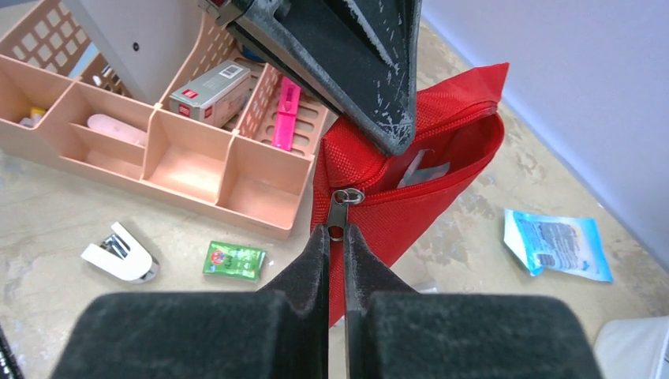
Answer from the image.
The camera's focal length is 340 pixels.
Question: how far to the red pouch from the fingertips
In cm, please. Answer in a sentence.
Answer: The separation between the fingertips and the red pouch measures 6.8 centimeters.

